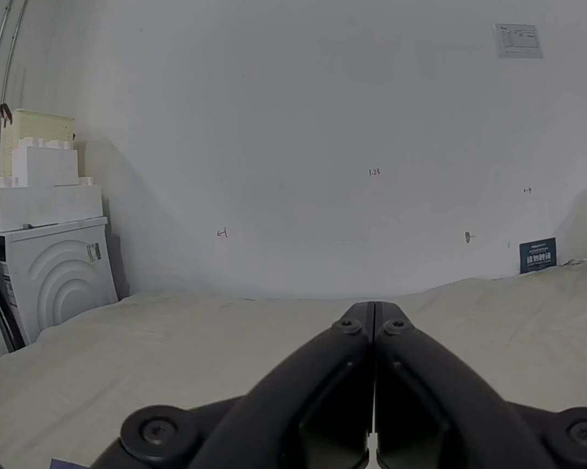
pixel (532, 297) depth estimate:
0.749 metres
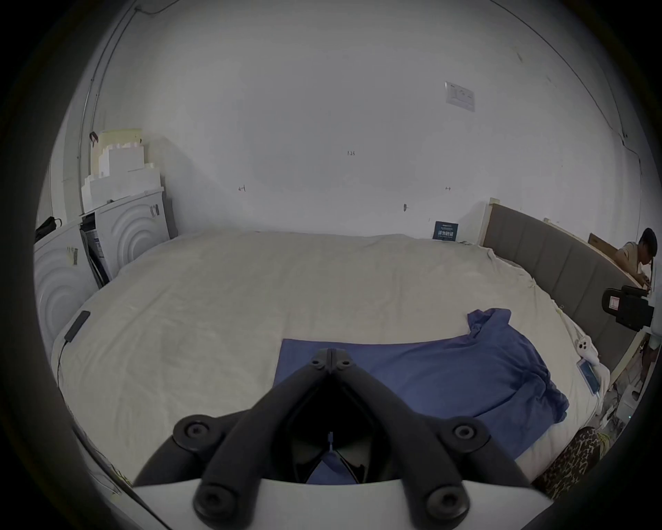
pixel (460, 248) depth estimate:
0.957 metres
